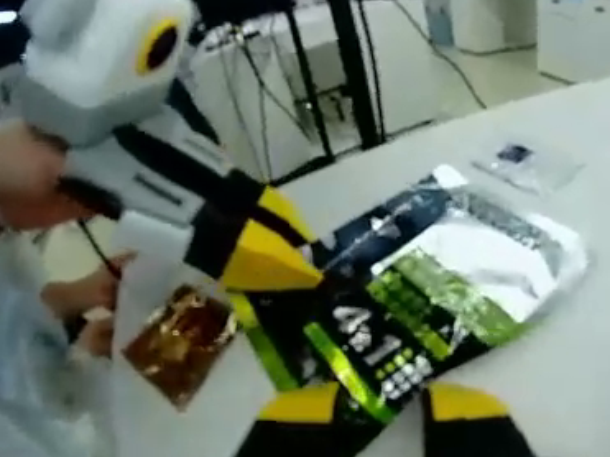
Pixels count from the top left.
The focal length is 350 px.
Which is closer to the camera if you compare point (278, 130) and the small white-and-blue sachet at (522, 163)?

The small white-and-blue sachet at (522, 163).

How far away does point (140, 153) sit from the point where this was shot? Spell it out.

Seventeen centimetres.

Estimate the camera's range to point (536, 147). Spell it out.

Twenty-one centimetres.

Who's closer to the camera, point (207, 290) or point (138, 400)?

Point (138, 400).

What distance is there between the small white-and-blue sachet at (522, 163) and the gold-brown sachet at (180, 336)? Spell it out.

Twenty-four centimetres.

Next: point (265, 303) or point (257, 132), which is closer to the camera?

Point (265, 303).

